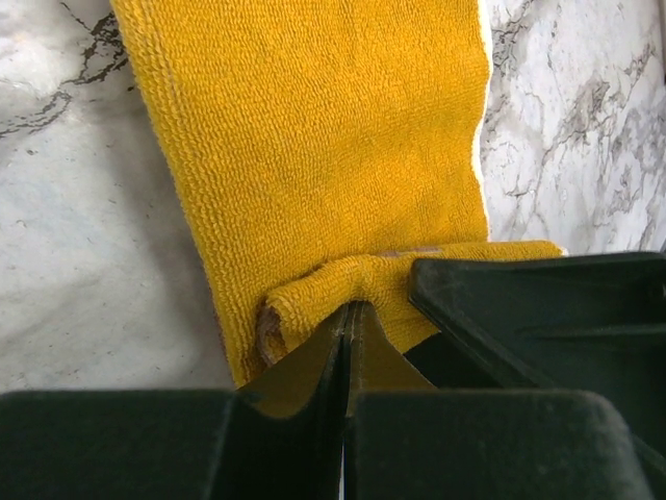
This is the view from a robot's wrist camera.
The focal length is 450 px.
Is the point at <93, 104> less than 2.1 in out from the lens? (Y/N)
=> N
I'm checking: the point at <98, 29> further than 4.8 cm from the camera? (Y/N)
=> Y
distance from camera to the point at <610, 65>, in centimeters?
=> 33 cm
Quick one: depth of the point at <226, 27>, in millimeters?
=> 116 mm
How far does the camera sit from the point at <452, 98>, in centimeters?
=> 17 cm
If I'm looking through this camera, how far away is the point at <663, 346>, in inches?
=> 5 in
